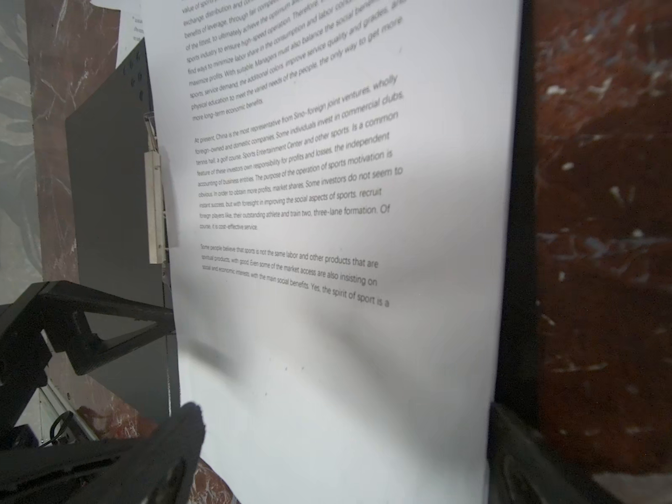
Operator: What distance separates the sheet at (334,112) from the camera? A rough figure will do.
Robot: 0.13 m.
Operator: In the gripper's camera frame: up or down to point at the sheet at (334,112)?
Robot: Up.
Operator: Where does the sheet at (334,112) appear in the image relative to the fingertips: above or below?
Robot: Above.
